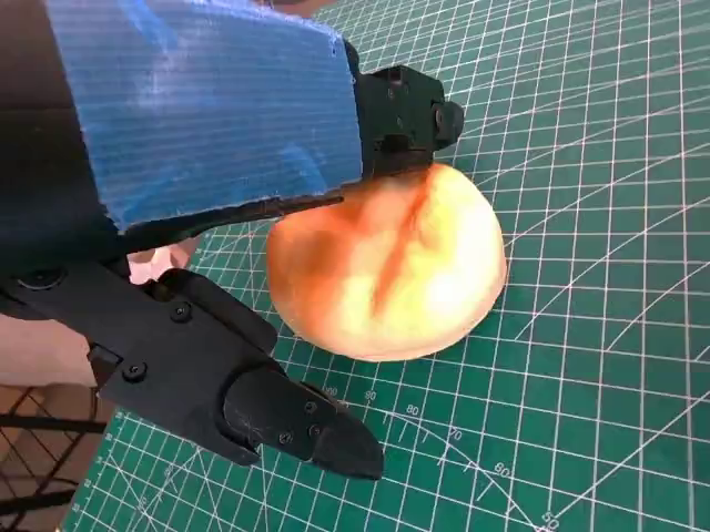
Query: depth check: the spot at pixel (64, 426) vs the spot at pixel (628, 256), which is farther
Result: Farther: the spot at pixel (64, 426)
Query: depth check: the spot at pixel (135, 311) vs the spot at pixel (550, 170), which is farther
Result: Farther: the spot at pixel (550, 170)
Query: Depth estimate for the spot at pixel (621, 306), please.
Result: The spot at pixel (621, 306) sits about 0.126 metres away.
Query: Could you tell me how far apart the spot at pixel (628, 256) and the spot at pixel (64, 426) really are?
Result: Roughly 1.116 metres in a straight line.
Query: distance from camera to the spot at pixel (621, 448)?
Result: Estimated at 0.109 metres.
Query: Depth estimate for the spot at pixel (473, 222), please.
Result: Maybe 0.122 metres.
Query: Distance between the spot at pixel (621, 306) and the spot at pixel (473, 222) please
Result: 0.051 metres
